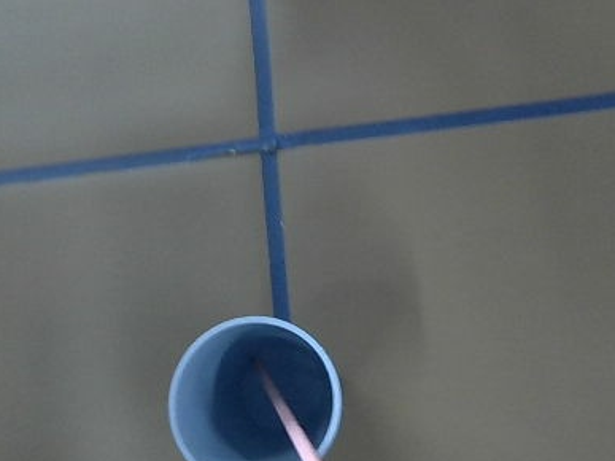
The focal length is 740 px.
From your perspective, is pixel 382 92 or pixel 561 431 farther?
pixel 382 92

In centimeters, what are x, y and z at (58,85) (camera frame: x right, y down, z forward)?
(-15.7, -9.1, 47.5)

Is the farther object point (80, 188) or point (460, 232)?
point (80, 188)

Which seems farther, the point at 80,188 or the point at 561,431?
the point at 80,188

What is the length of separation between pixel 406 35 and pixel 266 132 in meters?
0.103

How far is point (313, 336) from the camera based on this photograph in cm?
43.6

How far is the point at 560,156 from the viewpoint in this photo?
0.434 meters

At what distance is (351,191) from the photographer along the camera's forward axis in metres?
0.445

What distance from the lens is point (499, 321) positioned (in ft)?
1.393

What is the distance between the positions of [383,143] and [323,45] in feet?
0.236

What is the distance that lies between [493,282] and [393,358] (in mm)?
73

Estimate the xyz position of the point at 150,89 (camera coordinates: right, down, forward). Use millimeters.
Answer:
(-97, -87, 468)

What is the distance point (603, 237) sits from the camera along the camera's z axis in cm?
42.5

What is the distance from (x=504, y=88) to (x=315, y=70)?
11.4 cm

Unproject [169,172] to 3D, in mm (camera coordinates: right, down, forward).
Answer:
(-85, -35, 459)

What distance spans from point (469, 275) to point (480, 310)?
2.1cm

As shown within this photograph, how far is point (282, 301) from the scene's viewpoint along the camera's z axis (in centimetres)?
44.0

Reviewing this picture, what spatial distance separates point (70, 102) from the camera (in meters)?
0.473

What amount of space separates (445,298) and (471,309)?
0.63 inches

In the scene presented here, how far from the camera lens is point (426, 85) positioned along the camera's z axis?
449 mm

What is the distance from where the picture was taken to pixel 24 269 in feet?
1.512
